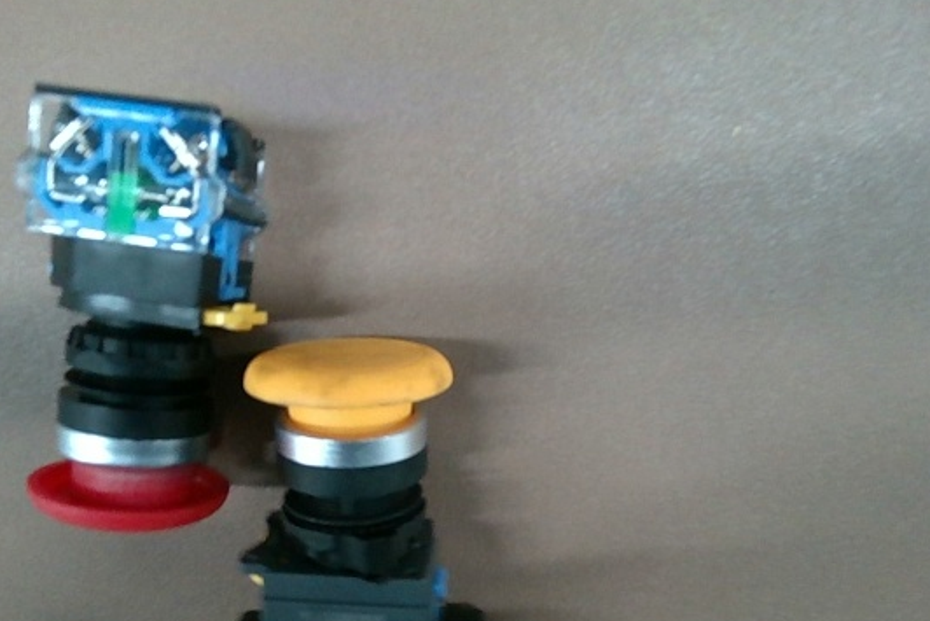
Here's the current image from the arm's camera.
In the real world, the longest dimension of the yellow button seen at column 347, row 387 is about 3.7 cm.
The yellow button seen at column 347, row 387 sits 11.7 cm from the camera.
